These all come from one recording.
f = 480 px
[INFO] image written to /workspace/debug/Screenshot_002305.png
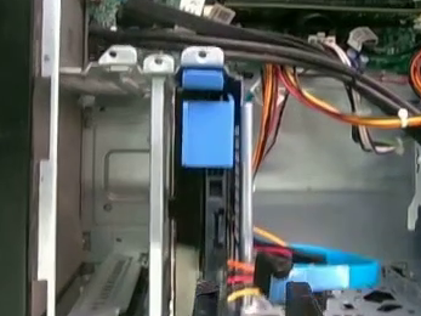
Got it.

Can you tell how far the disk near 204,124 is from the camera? approx. 0.195 m
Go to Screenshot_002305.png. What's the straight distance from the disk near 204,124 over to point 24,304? approx. 0.094 m
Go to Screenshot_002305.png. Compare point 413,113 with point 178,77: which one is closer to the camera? point 178,77
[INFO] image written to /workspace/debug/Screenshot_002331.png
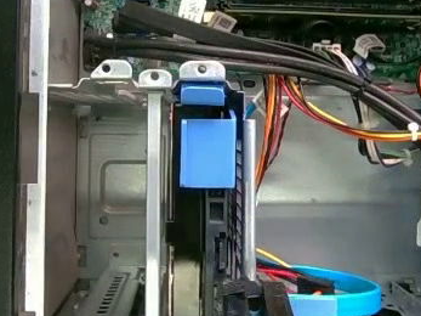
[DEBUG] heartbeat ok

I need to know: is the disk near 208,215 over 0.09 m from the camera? yes
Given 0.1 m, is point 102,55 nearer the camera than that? no
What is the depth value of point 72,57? approx. 0.299 m
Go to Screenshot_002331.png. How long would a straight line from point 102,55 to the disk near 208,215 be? approx. 0.146 m
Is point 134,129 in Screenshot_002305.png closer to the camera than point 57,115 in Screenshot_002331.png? no
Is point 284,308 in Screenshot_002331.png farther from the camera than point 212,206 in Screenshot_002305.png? no
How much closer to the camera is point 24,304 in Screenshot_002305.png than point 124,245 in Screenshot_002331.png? 0.157 m
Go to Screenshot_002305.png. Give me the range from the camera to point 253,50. approx. 0.265 m
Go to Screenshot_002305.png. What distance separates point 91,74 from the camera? approx. 0.210 m
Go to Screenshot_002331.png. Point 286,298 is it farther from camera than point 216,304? no
